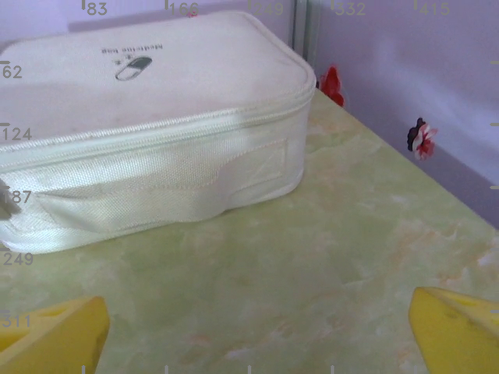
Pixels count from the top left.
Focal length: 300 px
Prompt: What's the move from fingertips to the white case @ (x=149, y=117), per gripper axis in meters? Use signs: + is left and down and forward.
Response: (+0.064, -0.034, +0.114)

